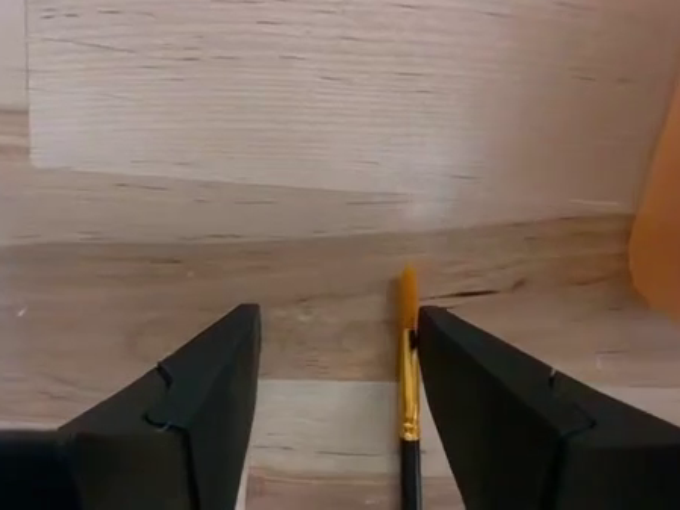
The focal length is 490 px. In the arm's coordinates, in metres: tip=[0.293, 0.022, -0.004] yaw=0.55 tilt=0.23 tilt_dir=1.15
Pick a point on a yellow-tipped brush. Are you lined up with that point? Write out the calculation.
Yellow-tipped brush: pixel (406, 360)
Going straight down, the gripper lands at: (335, 324)
Error right in the picture ≈ 0.017 m
Error up in the picture ≈ -0.009 m
Picture right, in the arm's axes = (cos(yaw), sin(yaw)) = (cos(0.55), sin(0.55)) = (0.853, 0.523)
Picture up, in the arm's axes = (-sin(yaw), cos(yaw)) = (-0.523, 0.853)
Move = error right × picture right + error up × picture up = 0.017 × (0.853, 0.523) + (-0.009) × (-0.523, 0.853) = (0.019, 0.001) m
Target = tip + move = (0.293, 0.022) + (0.019, 0.001) = (0.312, 0.023) m
Distance to move = √(0.019² + 0.001²) = 0.019 m
Lined up (within 0.02 m)? 0.019 < 0.02, so yes
